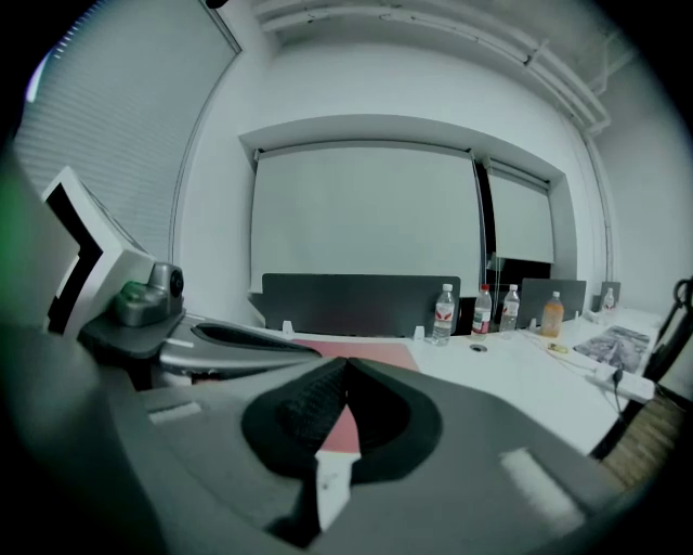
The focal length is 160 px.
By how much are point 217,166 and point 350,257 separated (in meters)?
0.784

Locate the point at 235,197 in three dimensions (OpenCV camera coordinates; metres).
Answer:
(-0.594, -0.411, 0.709)

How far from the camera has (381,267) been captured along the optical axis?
778mm

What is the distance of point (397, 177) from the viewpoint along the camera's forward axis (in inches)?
29.08

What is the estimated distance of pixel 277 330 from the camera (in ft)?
2.147

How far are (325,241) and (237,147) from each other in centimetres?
72.4

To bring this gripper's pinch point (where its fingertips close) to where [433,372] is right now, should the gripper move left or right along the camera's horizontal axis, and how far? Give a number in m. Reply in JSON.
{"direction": "right", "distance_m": 0.245}

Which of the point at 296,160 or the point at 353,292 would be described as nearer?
the point at 353,292

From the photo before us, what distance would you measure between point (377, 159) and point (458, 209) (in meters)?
0.498

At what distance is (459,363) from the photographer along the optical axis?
0.411 m

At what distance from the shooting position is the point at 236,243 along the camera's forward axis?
756mm

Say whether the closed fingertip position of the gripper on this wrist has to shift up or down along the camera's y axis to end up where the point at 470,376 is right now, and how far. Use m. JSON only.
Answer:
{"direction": "down", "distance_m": 0.224}

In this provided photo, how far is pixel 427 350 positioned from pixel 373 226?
0.586 meters

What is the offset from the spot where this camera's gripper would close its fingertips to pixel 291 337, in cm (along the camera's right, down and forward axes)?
(-21.9, 19.2, 50.1)

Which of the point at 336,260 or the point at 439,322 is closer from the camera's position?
the point at 439,322

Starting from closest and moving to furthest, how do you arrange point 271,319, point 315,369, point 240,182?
point 315,369, point 271,319, point 240,182

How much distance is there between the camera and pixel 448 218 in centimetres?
73.6

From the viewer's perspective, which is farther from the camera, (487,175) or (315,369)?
(487,175)

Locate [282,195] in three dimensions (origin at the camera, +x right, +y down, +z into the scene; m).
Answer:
(-0.355, -0.430, 0.785)

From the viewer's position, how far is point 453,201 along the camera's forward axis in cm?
72.7

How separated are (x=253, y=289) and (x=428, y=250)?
0.948 metres

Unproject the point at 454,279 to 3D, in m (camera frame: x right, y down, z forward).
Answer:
(0.405, 0.012, 0.563)

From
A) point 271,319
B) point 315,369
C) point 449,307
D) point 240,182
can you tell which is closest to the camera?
point 315,369

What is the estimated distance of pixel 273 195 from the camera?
0.788 m

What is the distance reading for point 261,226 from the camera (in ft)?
2.643

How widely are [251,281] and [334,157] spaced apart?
2.647 ft

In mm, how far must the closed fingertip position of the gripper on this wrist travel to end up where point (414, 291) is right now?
538
